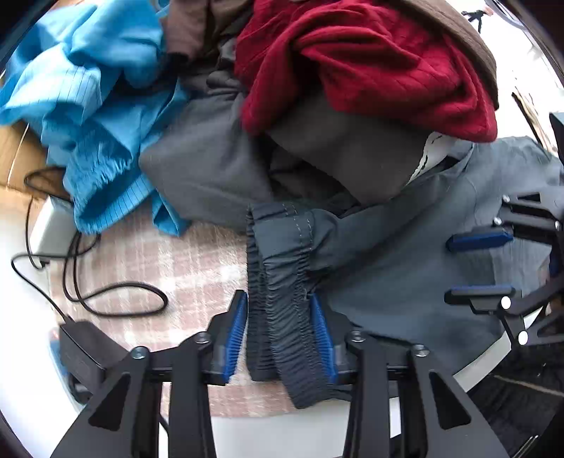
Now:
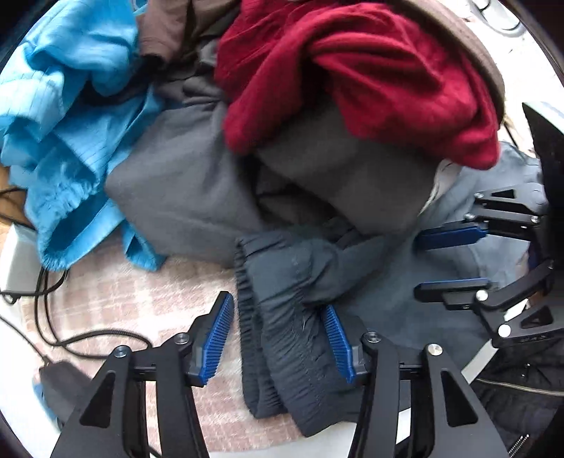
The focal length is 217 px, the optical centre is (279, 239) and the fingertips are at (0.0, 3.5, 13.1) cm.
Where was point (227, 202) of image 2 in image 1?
[242, 176]
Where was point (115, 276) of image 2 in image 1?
[142, 241]
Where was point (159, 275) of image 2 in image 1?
[182, 240]
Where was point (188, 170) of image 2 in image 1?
[210, 149]
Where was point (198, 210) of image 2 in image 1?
[217, 181]
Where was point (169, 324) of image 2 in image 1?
[186, 284]
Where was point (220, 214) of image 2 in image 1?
[237, 186]
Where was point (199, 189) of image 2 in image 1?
[219, 164]
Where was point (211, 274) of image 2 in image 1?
[227, 240]
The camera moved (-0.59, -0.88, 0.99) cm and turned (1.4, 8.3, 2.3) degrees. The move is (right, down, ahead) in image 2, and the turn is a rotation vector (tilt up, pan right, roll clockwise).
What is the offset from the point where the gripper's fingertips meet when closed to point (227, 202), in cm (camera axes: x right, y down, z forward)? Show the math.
Same point in image 1: (242, 176)
Lens distortion: too large to triangulate
Depth by eye ≈ 11.7 cm
Right of the camera = (x - centre x) × depth / focal length = (227 - 279) × 11.7 / 217 = -2.8 cm
Down from the camera = (y - centre y) × depth / focal length = (202 - 239) × 11.7 / 217 = -2.0 cm
Offset = (right, down, depth) - fingertips = (-2.8, -2.0, 11.7) - (0.0, 3.5, 13.1) = (-2.8, -5.5, -1.4) cm
Between the fingers? no
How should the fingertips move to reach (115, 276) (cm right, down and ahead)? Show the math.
Same point in image 1: (142, 241)
Lens distortion: too large to triangulate
Depth by eye ≈ 13.7 cm
Right of the camera ≈ -13.3 cm
Down from the camera ≈ 3.0 cm
Offset = (right, down, depth) - fingertips = (-13.3, 3.0, 13.7) - (0.0, 3.5, 13.1) = (-13.3, -0.5, 0.6) cm
Between the fingers? no
